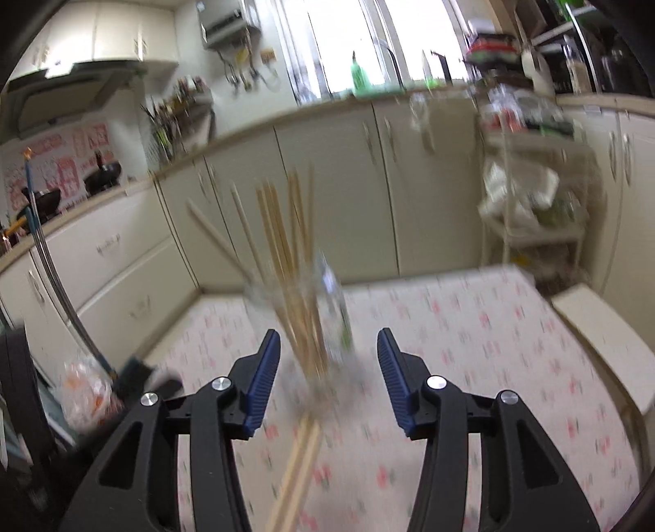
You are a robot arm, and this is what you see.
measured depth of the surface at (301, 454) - 16.2 centimetres.
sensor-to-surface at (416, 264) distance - 97.9 centimetres.
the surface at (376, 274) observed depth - 105.6 centimetres.
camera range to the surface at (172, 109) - 118.4 centimetres.
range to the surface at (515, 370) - 17.3 centimetres.
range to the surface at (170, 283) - 115.7 centimetres.
